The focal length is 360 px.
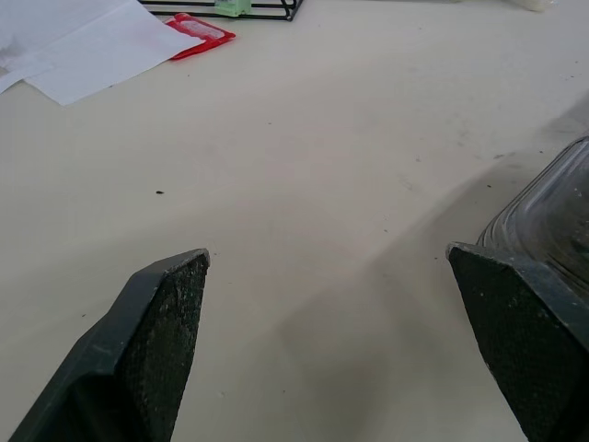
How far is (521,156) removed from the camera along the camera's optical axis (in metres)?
0.19

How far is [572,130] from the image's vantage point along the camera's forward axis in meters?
0.21

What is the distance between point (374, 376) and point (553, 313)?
2.31 inches

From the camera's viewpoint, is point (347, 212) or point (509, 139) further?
point (509, 139)

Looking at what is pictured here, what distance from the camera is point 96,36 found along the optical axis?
11.64 inches

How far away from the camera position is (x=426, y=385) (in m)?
0.10

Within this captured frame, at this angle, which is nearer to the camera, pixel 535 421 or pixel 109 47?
pixel 535 421

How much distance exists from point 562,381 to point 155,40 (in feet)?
1.14

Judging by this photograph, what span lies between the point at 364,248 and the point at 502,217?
5.7 centimetres

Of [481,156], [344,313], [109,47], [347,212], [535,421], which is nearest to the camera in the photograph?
[535,421]

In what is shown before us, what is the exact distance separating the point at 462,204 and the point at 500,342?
102 millimetres

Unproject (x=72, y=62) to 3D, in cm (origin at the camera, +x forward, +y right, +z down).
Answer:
(28.3, -17.9, -12.6)

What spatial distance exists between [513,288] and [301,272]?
0.267ft

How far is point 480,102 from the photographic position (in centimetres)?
23.6

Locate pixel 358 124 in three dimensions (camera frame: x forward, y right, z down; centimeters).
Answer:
(22.1, 3.7, -5.9)

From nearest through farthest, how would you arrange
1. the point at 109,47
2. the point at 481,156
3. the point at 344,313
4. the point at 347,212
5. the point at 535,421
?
the point at 535,421, the point at 344,313, the point at 347,212, the point at 481,156, the point at 109,47

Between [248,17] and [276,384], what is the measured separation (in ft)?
1.24

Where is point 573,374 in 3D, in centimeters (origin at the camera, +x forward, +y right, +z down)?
(5.9, 4.5, 2.5)

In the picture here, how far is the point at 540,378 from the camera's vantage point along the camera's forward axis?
0.215 feet

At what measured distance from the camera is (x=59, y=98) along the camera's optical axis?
262mm

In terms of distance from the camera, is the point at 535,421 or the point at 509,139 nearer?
the point at 535,421

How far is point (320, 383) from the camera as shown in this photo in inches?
4.25

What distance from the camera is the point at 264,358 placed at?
0.12 m
